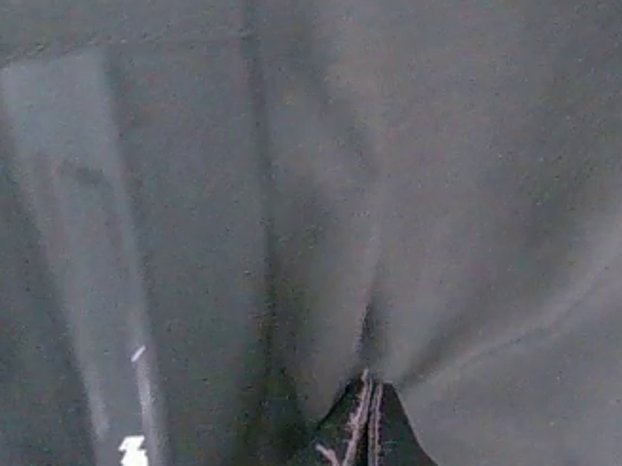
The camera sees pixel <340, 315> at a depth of 14.2 cm.
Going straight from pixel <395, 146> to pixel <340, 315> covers 3.3 cm.
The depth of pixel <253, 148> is 13.1 cm.
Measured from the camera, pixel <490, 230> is 14.2 cm away.
